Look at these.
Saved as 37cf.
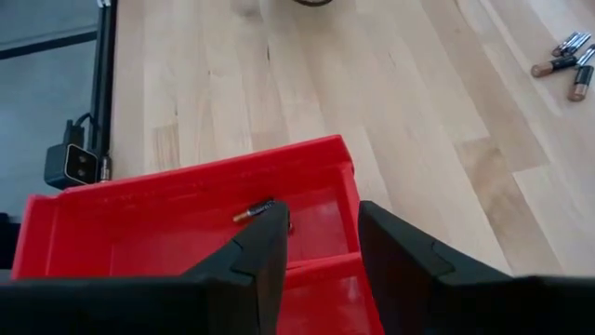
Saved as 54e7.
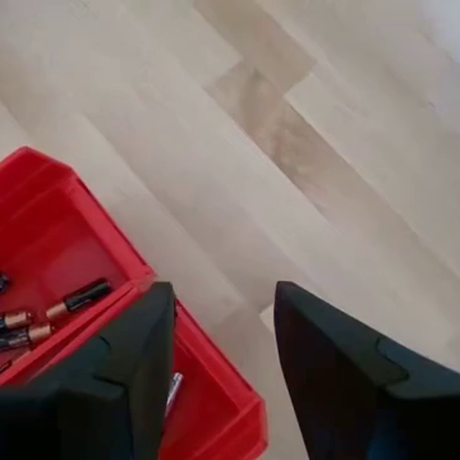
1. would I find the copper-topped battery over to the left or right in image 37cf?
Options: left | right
right
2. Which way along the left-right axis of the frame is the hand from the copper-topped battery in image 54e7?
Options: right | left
right
